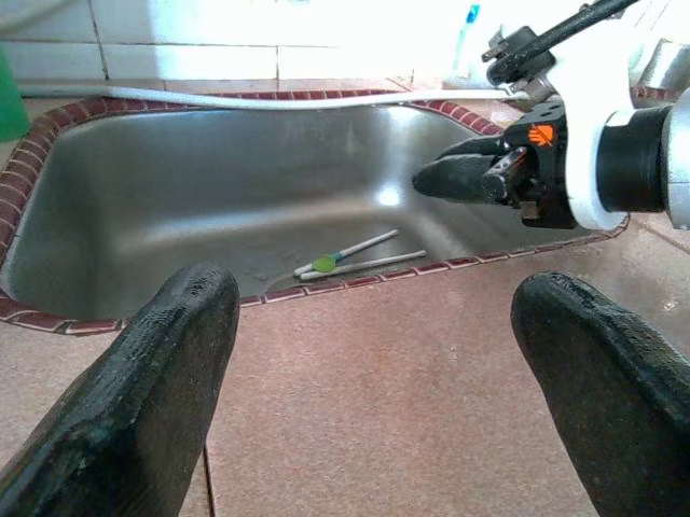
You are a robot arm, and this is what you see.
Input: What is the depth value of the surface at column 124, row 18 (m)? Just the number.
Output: 0.441
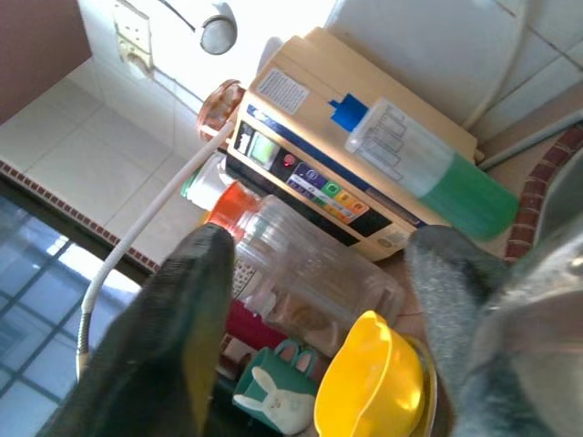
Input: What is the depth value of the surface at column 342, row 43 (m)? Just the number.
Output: 0.450
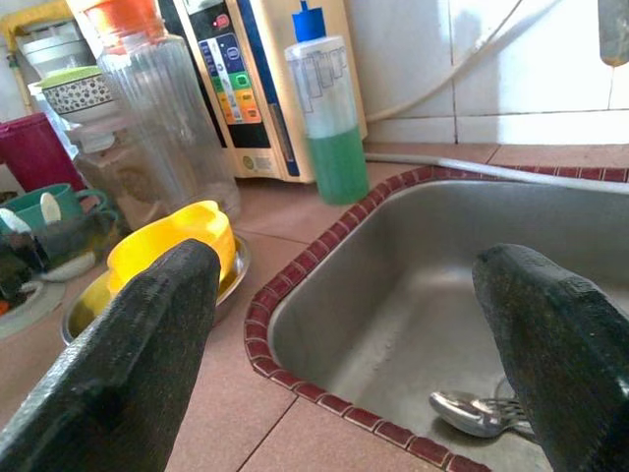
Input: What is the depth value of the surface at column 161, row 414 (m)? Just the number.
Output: 0.069
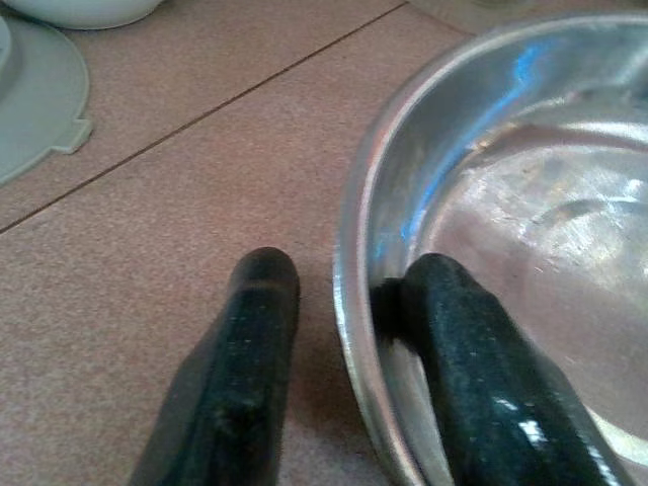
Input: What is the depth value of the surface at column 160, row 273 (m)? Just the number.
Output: 0.109
